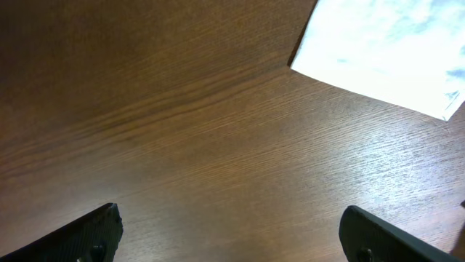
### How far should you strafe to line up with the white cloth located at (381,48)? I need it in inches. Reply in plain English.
The lateral offset of the white cloth located at (381,48) from the gripper fingertips is 5.8 inches to the right.

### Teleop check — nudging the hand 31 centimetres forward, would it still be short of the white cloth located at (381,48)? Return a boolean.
false

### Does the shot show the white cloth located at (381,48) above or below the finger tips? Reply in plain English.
In the shot, the white cloth located at (381,48) is above the finger tips.

